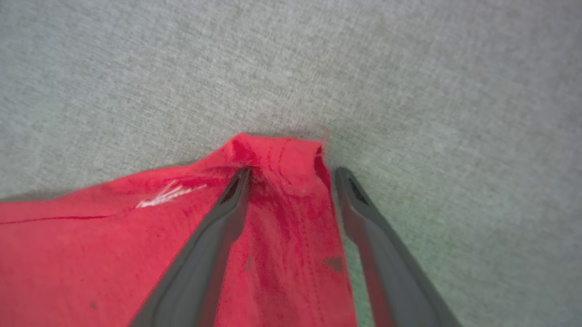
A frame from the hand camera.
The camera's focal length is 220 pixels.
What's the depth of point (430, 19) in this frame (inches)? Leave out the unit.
3.4
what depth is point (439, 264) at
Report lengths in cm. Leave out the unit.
9.3
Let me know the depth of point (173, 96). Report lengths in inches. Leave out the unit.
3.4
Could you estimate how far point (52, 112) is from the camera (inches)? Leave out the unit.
3.3
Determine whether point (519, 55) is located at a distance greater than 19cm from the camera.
no
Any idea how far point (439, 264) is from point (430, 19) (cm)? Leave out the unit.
10.1
